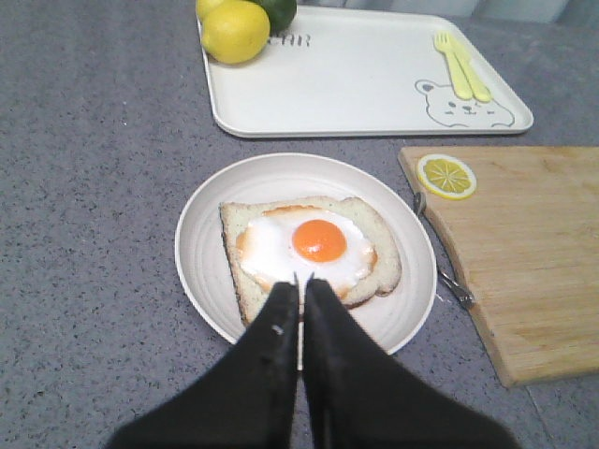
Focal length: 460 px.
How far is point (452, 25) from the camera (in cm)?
66.6
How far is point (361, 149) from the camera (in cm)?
47.1
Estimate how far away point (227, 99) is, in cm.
48.0
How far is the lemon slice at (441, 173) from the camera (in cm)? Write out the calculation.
True span ≈ 5.9 cm
Opposite edges: (418, 163), (474, 188)
Apparent span = √((474 - 418)² + (188 - 163)²) = 61 px
Depth = focal length × true span / apparent span = 460 × 5.9 / 61 = 44.5 cm
